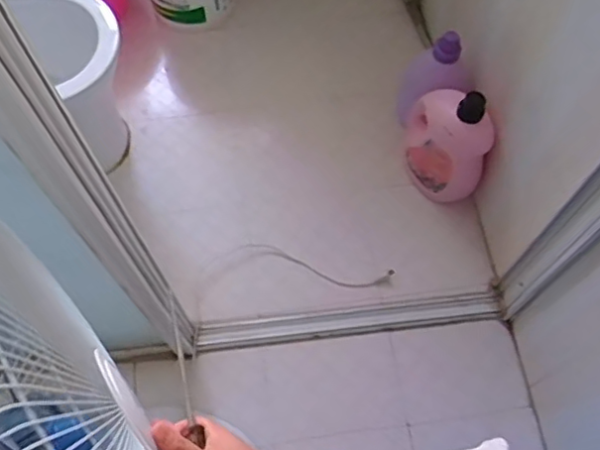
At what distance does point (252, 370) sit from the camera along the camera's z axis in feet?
4.507

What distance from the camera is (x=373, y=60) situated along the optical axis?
71.99 inches

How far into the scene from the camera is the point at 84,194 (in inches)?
27.71

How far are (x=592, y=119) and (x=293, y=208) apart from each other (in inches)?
27.89

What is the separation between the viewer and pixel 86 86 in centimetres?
143.0

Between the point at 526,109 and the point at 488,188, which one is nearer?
the point at 526,109

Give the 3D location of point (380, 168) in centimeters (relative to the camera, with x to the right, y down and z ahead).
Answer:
(24.0, -17.0, 179.7)

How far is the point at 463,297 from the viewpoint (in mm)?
1460

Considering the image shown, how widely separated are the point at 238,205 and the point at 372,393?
561mm

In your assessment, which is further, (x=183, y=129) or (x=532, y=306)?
(x=183, y=129)

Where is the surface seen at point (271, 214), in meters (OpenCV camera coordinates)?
(-0.072, -0.026, 1.519)

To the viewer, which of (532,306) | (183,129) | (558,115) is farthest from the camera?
(183,129)

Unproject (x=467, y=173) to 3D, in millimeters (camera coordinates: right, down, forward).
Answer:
(402, -122, 1442)

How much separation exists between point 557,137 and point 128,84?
4.261ft

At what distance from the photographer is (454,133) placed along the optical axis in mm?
1378

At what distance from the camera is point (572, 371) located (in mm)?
1189

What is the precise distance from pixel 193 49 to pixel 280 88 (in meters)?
0.297

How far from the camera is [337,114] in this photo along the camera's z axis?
1900mm

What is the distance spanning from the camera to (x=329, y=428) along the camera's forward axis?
134.0 cm

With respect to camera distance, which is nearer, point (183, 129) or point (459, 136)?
point (459, 136)

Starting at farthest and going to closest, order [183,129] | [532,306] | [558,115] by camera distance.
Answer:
1. [183,129]
2. [532,306]
3. [558,115]

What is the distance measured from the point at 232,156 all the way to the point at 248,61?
1.526 ft

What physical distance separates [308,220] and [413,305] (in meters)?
0.333
